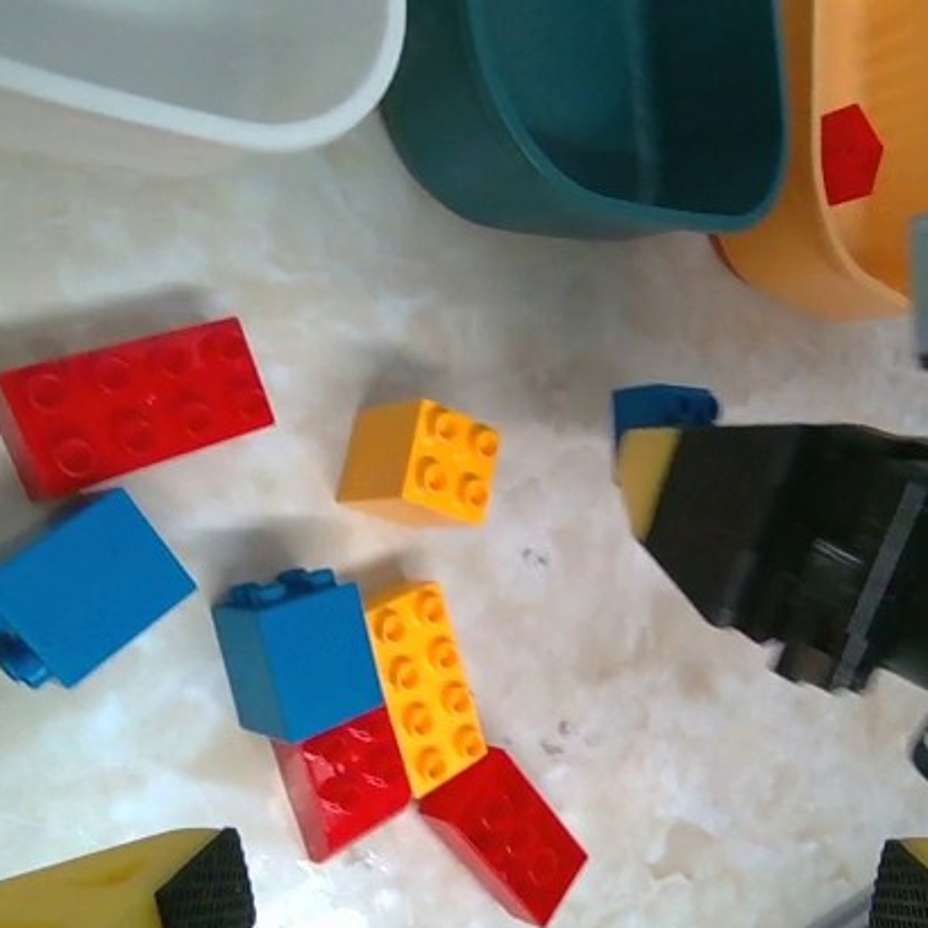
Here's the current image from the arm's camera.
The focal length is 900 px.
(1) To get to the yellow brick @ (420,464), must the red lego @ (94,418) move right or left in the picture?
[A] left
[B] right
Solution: [B]
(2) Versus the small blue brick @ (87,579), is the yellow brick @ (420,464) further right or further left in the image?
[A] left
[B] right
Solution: [B]
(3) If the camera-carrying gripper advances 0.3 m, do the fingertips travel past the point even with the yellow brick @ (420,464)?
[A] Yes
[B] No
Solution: [A]
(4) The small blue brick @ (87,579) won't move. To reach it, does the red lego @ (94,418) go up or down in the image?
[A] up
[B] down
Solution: [B]
